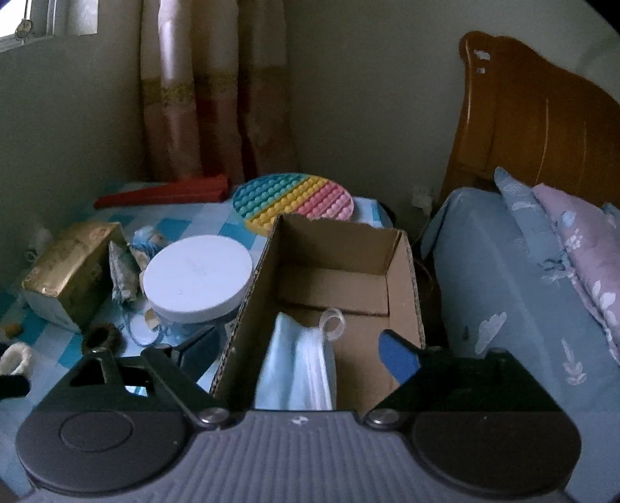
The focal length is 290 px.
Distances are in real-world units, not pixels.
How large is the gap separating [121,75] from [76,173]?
0.810 ft

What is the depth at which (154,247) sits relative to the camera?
30.0 centimetres

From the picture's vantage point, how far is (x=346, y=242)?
0.302 meters

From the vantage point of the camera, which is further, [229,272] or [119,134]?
[119,134]

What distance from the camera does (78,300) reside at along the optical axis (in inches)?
9.20

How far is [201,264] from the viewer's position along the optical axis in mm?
232

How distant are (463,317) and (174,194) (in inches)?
29.29

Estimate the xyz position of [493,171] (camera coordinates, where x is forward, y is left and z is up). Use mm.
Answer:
(809, -666, 330)

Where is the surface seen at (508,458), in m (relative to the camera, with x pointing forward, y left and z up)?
(0.037, -0.042, -0.039)

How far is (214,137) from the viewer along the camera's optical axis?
23.38 inches

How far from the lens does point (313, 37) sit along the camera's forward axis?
78.1 cm

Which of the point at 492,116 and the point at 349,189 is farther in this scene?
the point at 349,189

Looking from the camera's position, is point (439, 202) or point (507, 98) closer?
point (507, 98)

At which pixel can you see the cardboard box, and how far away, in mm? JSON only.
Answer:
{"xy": [341, 248], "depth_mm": 308}

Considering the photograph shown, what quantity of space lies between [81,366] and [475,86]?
109.3 cm

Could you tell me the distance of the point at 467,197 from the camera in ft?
2.623

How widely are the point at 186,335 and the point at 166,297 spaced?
3.5 centimetres

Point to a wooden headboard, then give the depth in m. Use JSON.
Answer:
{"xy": [531, 128], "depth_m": 0.698}

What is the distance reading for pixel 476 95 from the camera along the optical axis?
2.303 feet

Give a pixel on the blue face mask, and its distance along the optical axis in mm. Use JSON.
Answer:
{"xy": [297, 364], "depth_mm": 192}
